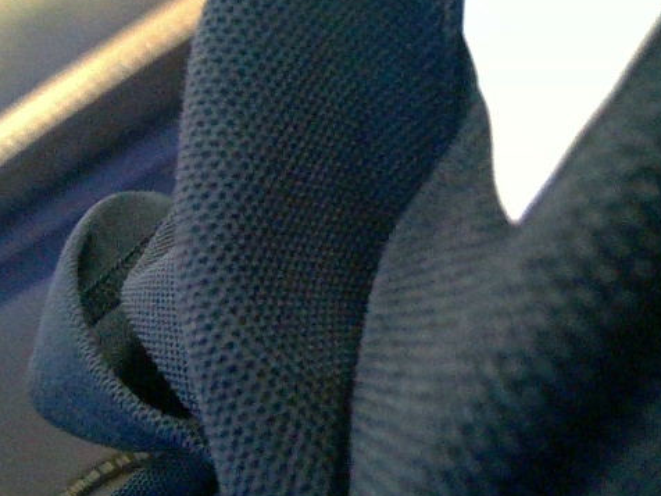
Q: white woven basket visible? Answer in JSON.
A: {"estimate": false}
Q: Would you say the point at x=357, y=57 sits under 120 mm away from the camera? Answer in JSON.
A: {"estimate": true}
Q: What's the depth of the point at x=575, y=348 in this frame? (Unit: millimetres) Answer in JSON.
A: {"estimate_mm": 47}
Q: How far away does the soft grey-blue woven garment at x=318, y=241 sit from the point where this was shot? (Unit: millimetres) Answer in JSON.
A: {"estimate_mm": 63}
